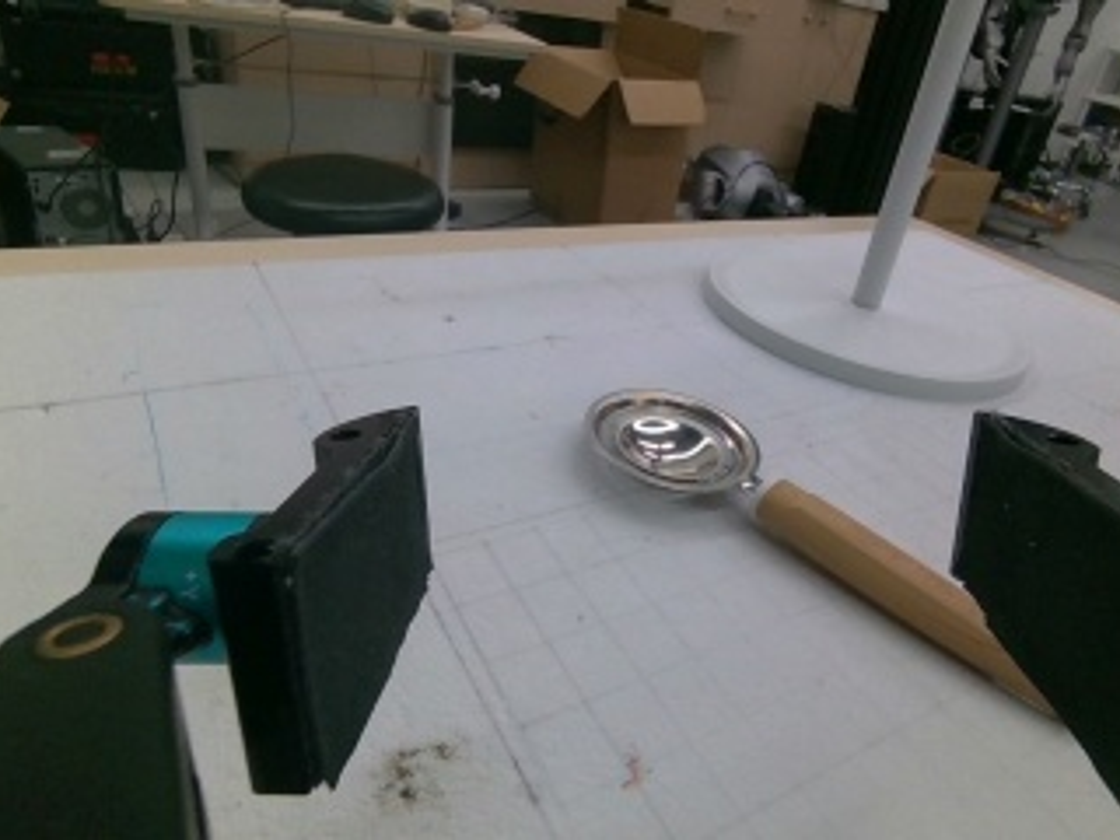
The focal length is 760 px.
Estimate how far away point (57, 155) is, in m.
1.41
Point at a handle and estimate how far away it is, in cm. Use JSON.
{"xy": [803, 519], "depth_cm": 27.4}
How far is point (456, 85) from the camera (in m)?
2.22
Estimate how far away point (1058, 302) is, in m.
0.60
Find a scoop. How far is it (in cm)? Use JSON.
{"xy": [663, 435], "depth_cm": 32.5}
